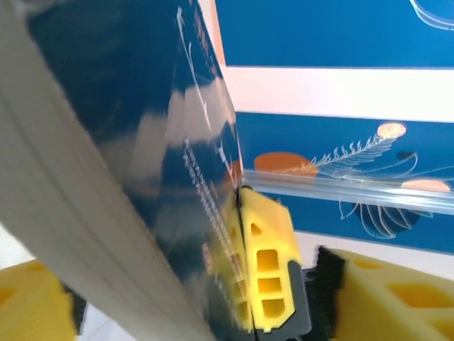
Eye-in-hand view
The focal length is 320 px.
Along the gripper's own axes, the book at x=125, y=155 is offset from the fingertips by 1 cm left, 5 cm up and 3 cm back.
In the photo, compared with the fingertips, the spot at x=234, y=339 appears lower.
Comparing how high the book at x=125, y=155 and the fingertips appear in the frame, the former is higher.
